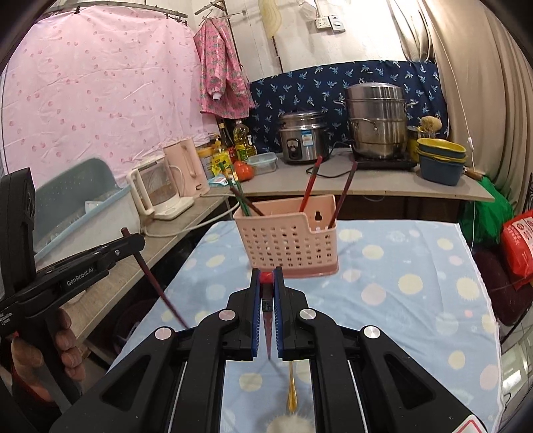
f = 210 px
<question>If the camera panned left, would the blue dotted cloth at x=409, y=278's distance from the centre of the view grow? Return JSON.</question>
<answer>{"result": "yes"}</answer>
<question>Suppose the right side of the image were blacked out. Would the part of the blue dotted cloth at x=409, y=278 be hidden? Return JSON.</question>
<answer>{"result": "yes"}</answer>
